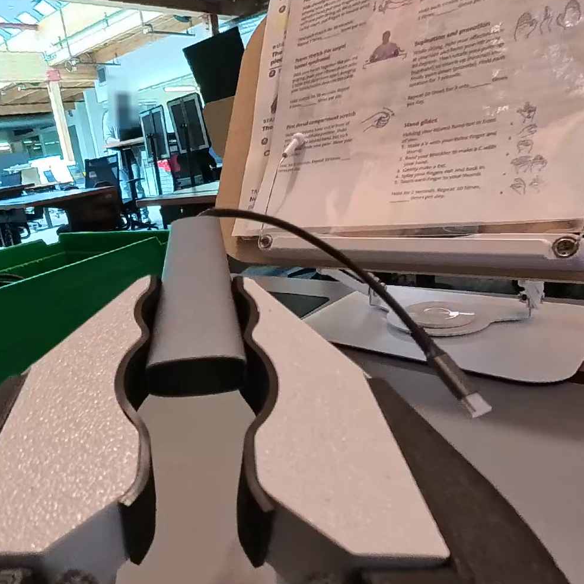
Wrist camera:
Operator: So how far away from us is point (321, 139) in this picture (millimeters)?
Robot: 399 mm
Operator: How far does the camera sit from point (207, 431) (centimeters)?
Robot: 31.8 cm
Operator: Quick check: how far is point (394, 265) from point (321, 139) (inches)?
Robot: 4.8 in
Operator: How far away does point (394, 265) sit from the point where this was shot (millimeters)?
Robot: 355 mm
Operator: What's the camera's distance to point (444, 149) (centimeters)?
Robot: 35.0 cm
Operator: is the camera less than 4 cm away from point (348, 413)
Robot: No
